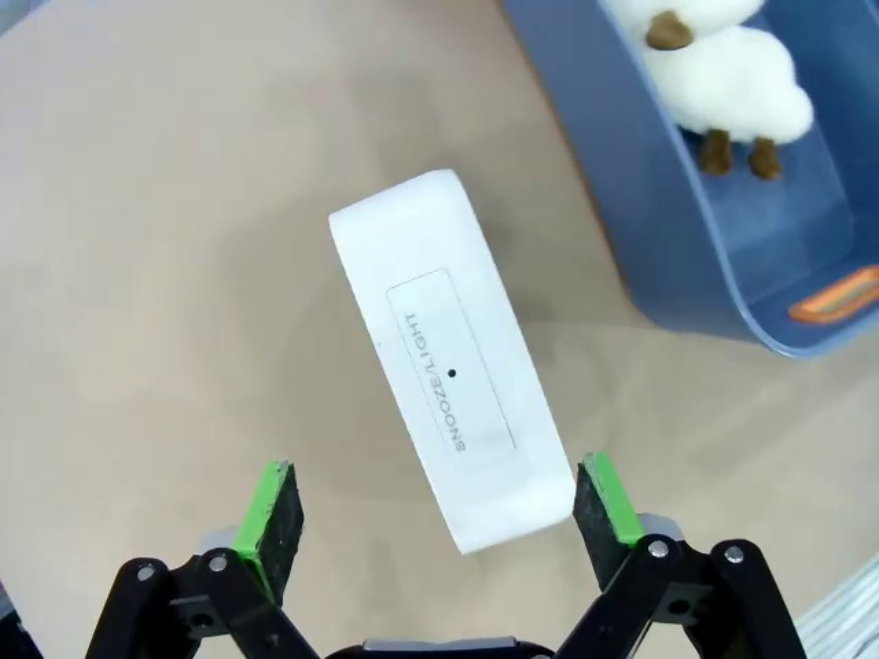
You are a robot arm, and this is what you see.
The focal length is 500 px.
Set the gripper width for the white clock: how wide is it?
Approximately 4.6cm
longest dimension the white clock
Approximately 12.9cm
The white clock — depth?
Approximately 15.9cm
